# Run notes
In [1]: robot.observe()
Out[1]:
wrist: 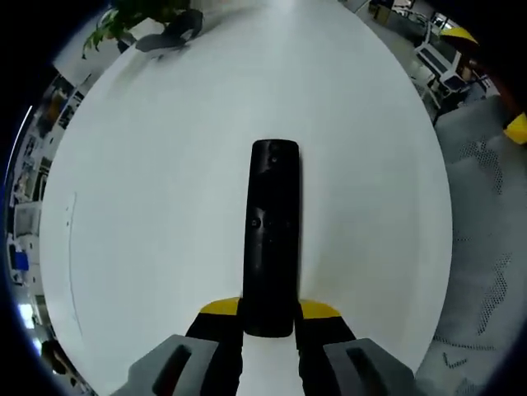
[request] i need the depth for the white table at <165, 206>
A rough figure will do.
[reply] approximately 15 centimetres
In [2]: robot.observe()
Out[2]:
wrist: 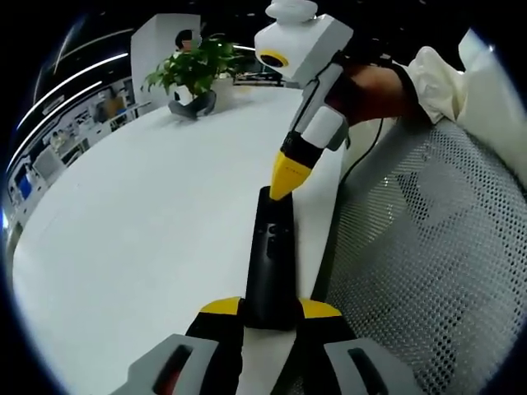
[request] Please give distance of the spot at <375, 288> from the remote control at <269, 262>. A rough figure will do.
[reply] approximately 9 centimetres
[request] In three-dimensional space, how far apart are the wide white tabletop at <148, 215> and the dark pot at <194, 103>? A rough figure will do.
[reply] approximately 50 centimetres
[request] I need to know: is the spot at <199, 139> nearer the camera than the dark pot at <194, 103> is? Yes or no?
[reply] yes
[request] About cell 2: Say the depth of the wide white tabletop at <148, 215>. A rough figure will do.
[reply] approximately 19 centimetres
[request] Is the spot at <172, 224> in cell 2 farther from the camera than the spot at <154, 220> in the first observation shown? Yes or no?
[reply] yes
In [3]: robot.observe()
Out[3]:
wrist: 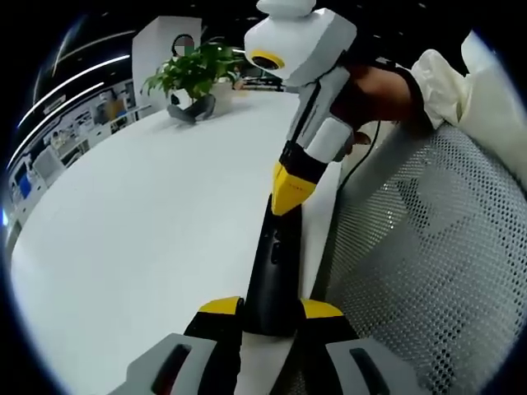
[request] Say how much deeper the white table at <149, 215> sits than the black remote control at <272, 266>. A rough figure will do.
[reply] approximately 5 centimetres
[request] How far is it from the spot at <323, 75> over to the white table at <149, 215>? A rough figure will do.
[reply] approximately 24 centimetres
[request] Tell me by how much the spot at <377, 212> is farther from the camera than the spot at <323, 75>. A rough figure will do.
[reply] approximately 5 centimetres
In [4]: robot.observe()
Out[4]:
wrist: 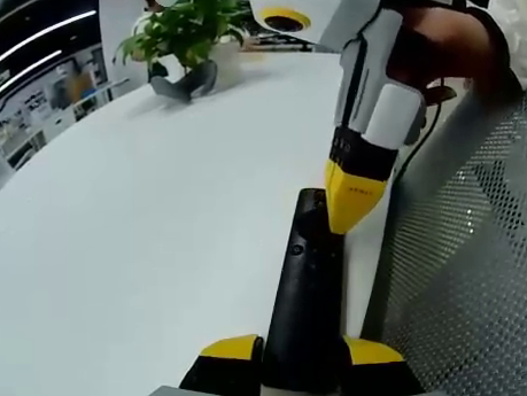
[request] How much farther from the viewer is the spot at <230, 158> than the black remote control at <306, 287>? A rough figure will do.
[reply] approximately 16 centimetres
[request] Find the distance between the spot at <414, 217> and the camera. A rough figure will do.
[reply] approximately 16 centimetres
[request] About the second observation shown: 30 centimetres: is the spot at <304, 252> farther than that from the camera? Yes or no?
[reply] no
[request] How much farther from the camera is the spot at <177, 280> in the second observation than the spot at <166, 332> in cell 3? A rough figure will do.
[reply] 4 centimetres
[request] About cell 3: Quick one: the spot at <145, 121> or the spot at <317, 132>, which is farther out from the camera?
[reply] the spot at <145, 121>
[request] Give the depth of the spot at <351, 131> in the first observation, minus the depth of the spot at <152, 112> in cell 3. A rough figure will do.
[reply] -182 centimetres
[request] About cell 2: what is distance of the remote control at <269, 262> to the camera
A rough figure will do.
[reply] approximately 12 centimetres
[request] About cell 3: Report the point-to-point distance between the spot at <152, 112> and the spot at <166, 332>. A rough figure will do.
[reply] approximately 313 centimetres
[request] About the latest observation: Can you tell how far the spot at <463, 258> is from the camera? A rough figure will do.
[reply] approximately 10 centimetres
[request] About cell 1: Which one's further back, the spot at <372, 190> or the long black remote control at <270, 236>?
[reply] the spot at <372, 190>
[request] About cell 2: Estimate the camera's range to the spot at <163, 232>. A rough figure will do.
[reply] approximately 17 centimetres
